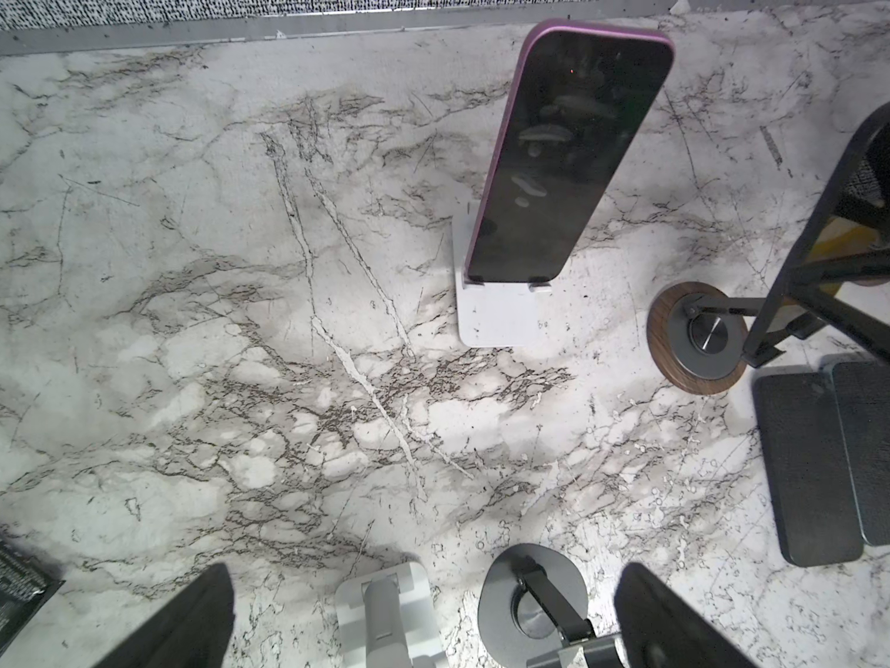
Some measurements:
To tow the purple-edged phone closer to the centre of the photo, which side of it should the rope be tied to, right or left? Left.
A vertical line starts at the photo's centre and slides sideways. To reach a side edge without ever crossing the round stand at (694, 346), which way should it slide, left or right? Left.
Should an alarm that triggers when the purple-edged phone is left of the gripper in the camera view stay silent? Yes.
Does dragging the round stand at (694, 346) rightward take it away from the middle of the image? Yes.
